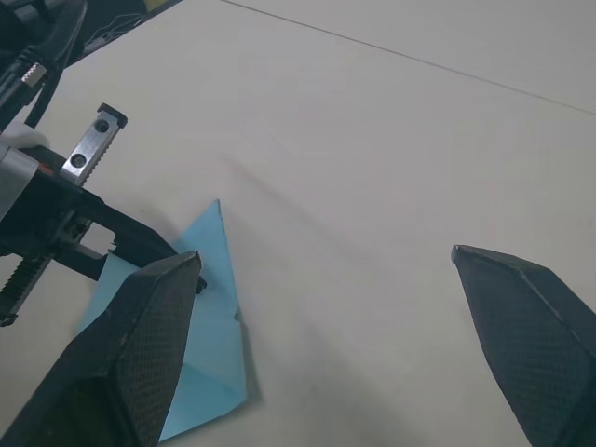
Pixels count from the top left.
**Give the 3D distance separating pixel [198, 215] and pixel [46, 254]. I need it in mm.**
96

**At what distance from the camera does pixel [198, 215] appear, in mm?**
244

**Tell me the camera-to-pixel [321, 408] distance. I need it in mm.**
152

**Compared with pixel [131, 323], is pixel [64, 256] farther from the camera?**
Yes

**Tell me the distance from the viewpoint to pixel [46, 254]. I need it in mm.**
163

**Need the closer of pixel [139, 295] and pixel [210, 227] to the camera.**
pixel [139, 295]

